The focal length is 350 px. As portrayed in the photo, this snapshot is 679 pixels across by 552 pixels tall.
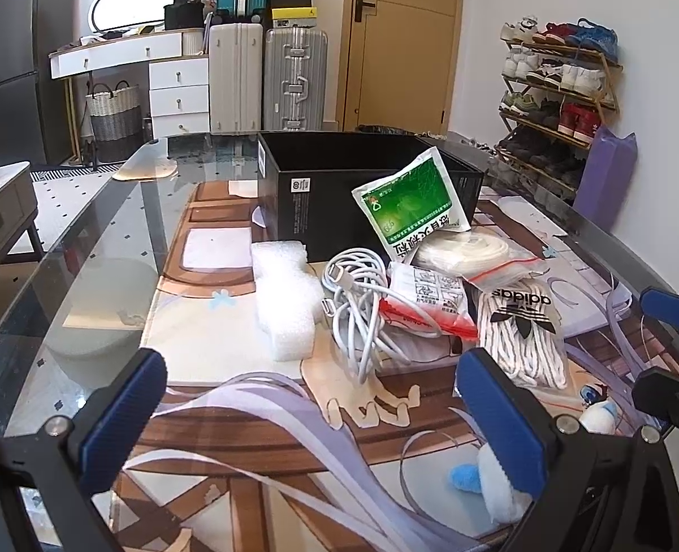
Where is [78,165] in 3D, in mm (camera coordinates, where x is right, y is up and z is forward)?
(-1601, 657, 1617)

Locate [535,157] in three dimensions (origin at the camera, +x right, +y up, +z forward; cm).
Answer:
(102.1, 58.1, 150.6)

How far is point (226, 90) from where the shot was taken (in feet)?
5.354

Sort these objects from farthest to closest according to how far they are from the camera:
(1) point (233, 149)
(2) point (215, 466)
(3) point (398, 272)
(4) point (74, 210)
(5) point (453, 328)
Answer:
1. (4) point (74, 210)
2. (1) point (233, 149)
3. (3) point (398, 272)
4. (5) point (453, 328)
5. (2) point (215, 466)

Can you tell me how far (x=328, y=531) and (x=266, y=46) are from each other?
78.54 inches

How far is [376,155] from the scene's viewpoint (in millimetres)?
340

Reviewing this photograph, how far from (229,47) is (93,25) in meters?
1.068

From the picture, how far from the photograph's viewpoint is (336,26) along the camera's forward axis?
75.71 inches

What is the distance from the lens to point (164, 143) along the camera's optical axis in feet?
1.770

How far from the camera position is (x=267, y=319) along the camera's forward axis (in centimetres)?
19.0

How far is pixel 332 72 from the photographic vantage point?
2134mm

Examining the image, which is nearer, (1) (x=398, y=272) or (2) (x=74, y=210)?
(1) (x=398, y=272)

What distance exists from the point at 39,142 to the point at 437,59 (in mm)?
2861

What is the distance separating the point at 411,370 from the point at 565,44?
1709mm

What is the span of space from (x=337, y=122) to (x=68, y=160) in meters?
1.936

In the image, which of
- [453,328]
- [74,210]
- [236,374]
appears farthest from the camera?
[74,210]

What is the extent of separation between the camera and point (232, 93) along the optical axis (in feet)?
5.415

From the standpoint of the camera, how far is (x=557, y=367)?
17.3 centimetres

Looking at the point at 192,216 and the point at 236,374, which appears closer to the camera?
the point at 236,374

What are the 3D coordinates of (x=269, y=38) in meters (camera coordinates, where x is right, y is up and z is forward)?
(-0.356, 1.265, 1.512)

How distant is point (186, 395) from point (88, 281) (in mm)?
147

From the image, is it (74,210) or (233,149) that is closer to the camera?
(233,149)

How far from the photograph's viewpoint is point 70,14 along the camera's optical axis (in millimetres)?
1250
